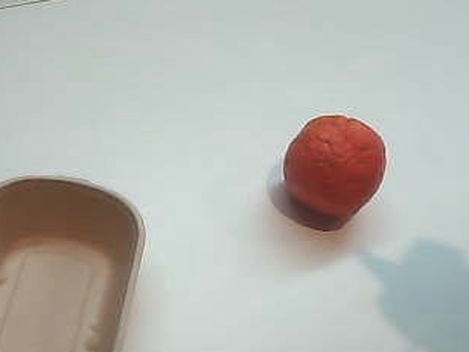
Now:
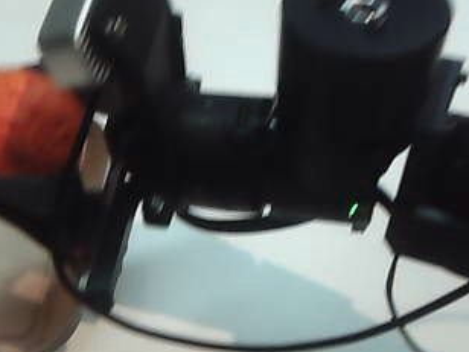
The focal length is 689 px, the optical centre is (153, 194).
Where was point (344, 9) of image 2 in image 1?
moved
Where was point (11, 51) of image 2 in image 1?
[43, 132]
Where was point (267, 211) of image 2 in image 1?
moved
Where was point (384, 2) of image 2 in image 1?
moved
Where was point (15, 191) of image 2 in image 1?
moved
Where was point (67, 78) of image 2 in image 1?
moved
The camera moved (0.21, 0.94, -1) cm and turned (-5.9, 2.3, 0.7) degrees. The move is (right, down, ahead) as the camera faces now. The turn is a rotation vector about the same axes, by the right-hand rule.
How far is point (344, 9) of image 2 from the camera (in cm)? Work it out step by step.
In image 1: it moved, so can't triangulate
Depth by eye ≈ 26.3 cm
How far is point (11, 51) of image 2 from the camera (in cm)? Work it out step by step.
In image 1: (43, 132)
Lens distortion: small
With the camera's turn undone = (43, 132) rotated by (5.9, -2.3, -0.7) degrees = (11, 60)
Disparity in y = 60 − 51 = 9 px, too small to triangulate
Depth by eye ≈ 56.7 cm
